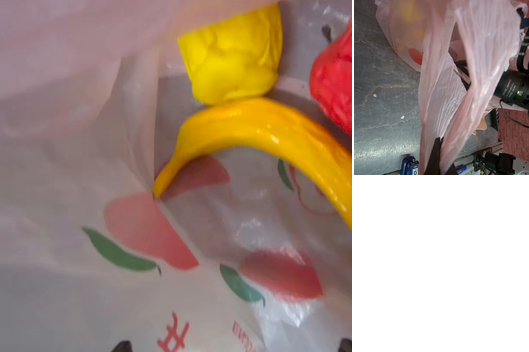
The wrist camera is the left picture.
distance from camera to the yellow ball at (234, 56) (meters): 0.17
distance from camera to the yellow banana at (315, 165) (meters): 0.16
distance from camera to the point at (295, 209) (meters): 0.18
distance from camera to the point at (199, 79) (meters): 0.18
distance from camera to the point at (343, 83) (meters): 0.14
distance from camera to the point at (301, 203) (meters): 0.18
